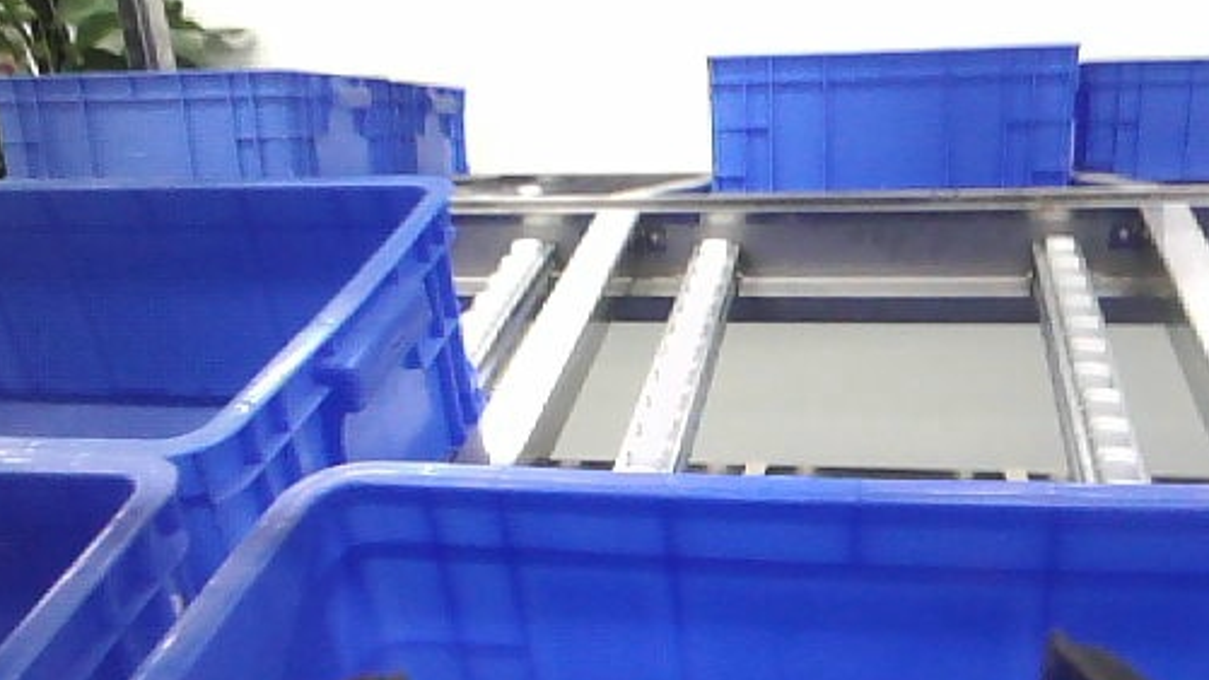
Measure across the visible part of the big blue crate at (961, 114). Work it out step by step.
Physical span ≈ 42.4 cm
Edge pixels: (712, 124), (1071, 115)
Span in pixels = √((1071 − 712)² + (124 − 115)²) = 359 px
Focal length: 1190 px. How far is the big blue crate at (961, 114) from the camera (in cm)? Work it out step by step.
Depth = focal length × physical span ÷ span in pixels = 1190 × 42.4 ÷ 359 = 140.5 cm
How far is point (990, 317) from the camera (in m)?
1.08
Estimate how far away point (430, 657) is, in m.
0.49
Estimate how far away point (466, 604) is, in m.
0.48
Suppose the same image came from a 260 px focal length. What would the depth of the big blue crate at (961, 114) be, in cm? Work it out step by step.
Depth = focal length × physical span ÷ span in pixels = 260 × 42.4 ÷ 359 = 30.7 cm
